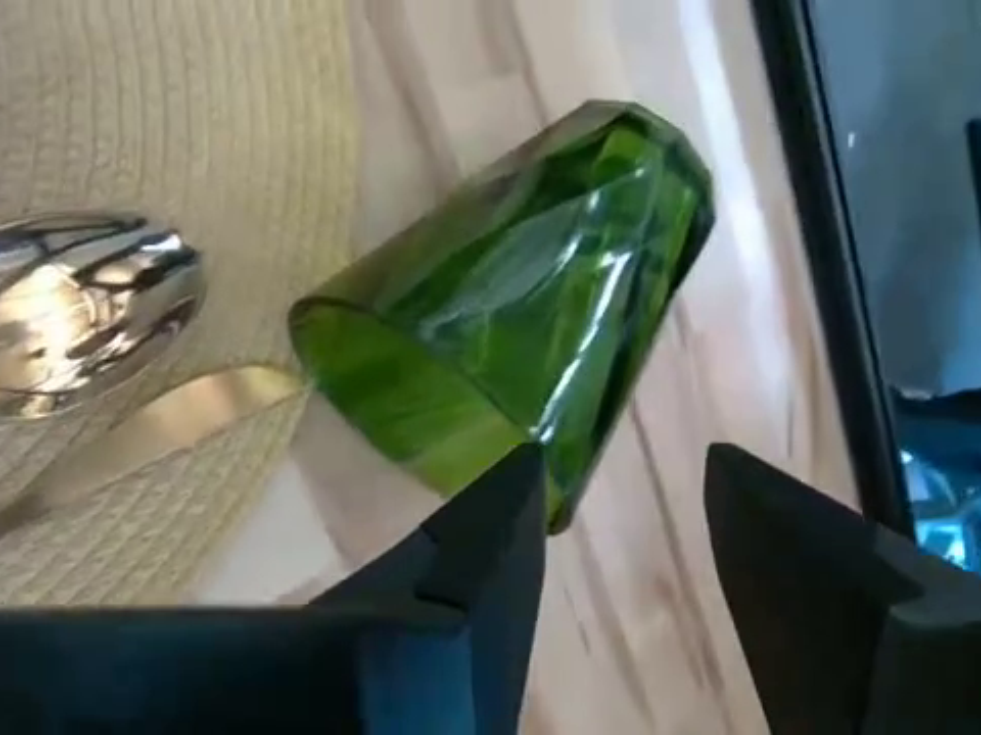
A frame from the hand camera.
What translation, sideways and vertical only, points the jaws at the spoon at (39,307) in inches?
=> left: 4.8 inches / up: 0.7 inches
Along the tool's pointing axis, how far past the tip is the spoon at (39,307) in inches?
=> 1.4 inches
